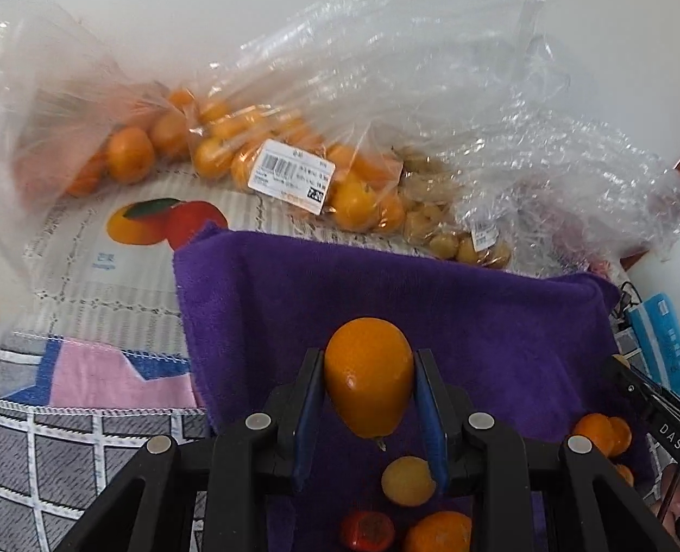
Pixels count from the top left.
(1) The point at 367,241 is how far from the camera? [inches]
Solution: 9.4 inches, roughly.
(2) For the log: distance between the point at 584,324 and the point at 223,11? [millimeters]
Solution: Estimated: 416 millimeters.
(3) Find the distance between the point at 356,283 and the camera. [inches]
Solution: It's about 7.2 inches away.
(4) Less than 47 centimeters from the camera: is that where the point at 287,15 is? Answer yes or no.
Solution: Yes
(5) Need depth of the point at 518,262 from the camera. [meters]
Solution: It's roughly 0.269 meters from the lens.
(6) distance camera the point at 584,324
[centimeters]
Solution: Maybe 24.6 centimeters.
